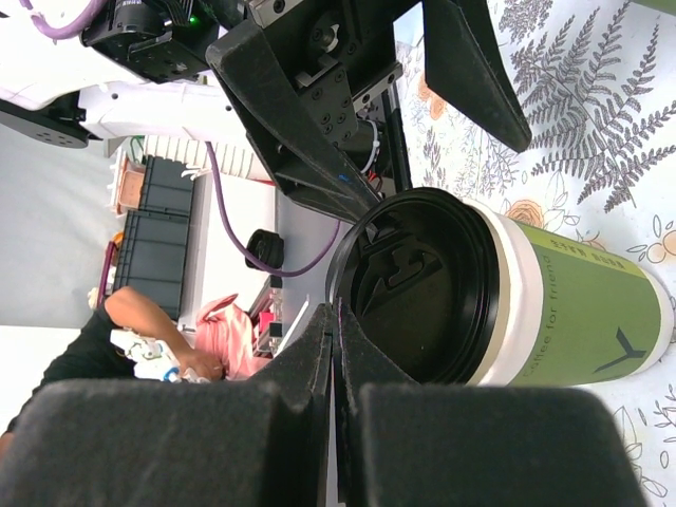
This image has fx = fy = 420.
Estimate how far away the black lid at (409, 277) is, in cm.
15.4
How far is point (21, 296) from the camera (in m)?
2.220
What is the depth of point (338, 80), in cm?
21.1
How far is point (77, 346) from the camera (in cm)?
112.1
